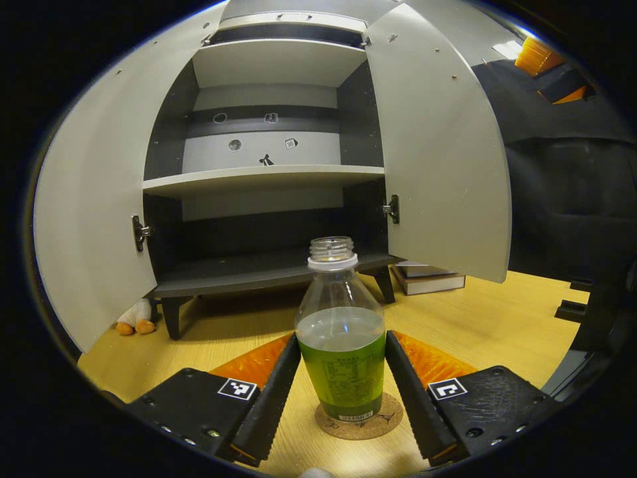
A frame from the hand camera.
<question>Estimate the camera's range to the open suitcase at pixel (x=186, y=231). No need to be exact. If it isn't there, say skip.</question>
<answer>skip</answer>
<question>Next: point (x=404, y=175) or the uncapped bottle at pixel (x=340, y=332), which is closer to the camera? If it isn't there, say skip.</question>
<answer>the uncapped bottle at pixel (x=340, y=332)</answer>
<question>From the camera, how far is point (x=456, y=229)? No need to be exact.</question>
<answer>25 centimetres</answer>
